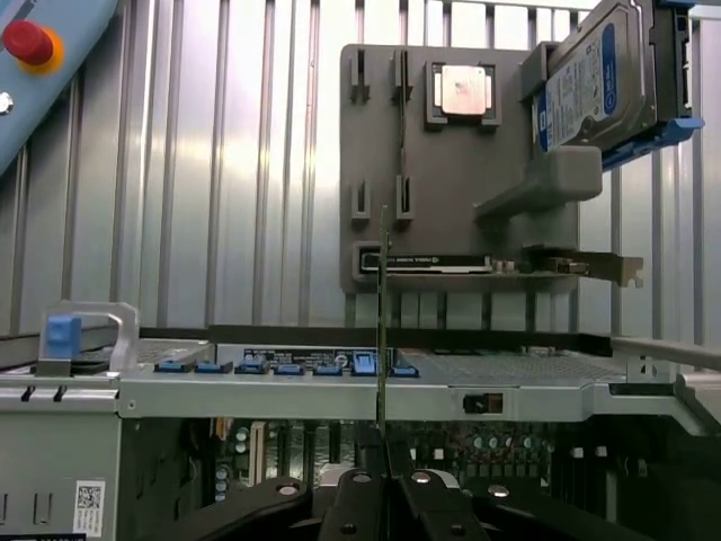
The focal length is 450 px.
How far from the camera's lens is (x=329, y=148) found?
386 millimetres

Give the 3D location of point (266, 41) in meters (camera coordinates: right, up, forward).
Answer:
(-0.082, 0.207, 0.389)

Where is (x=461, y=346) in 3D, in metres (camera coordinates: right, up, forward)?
(0.084, -0.058, 0.365)

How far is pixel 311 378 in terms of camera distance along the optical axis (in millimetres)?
223

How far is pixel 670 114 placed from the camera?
9.64 inches

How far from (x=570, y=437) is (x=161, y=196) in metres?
0.398

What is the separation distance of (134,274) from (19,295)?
0.303ft

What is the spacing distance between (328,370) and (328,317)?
0.147 metres

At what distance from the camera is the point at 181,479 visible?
0.976ft

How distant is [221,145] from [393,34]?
0.604 feet

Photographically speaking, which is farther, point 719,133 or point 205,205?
point 719,133

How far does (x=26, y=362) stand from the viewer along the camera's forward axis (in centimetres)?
23.3

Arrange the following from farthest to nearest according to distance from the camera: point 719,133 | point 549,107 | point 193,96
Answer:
1. point 719,133
2. point 193,96
3. point 549,107

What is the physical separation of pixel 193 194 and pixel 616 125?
0.320 meters

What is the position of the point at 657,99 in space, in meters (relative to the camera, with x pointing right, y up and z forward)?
(0.166, 0.098, 0.245)

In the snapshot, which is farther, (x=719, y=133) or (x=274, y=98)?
(x=719, y=133)

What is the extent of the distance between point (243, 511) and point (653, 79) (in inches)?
11.44

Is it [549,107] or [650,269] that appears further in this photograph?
[650,269]

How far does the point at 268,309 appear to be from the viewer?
376 millimetres

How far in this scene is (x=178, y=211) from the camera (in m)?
0.375

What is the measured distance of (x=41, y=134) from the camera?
1.215 ft

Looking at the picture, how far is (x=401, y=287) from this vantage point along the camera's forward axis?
38.4 centimetres

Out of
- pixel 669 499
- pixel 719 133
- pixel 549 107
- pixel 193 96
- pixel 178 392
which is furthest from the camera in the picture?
pixel 719 133
